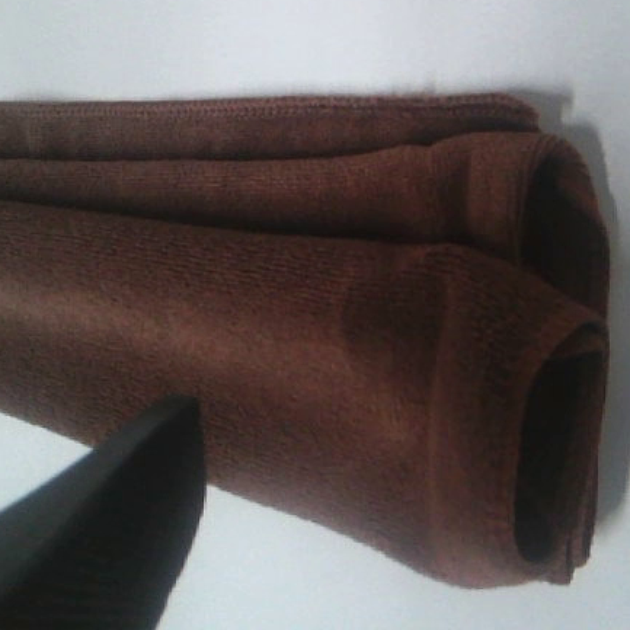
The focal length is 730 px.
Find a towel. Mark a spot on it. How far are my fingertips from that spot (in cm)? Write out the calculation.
Where the fingertips would meet: at (426, 445), depth: about 12.0 cm
Towel: at (109, 287), depth: about 16.9 cm
Forward = object depth - fingertip depth = 16.9 - 12.0 = 4.9 cm
Right of the fingertips: about -7.3 cm
Down from the fingertips: about -2.4 cm
Straight-line distance = sqrt(forward^2 + right^2 + down^2) = sqrt(4.9^2 + (-7.3)^2 + (-2.4)^2) = 9.1 cm
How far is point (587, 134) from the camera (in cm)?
15.9
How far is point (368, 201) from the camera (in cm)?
16.3
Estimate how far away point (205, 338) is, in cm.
15.5
